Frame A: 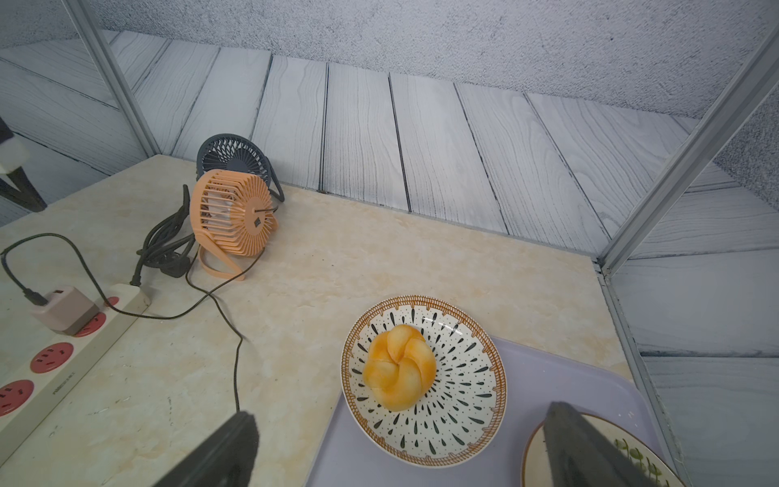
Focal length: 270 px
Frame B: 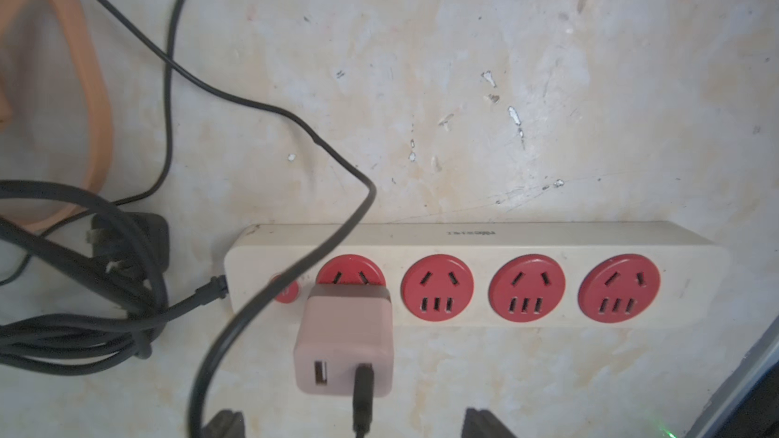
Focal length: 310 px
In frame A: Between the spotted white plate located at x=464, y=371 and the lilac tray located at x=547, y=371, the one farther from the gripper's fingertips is the lilac tray.
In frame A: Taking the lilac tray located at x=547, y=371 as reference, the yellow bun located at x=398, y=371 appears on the left side in the photo.
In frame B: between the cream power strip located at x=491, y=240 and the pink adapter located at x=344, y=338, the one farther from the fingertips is the cream power strip.
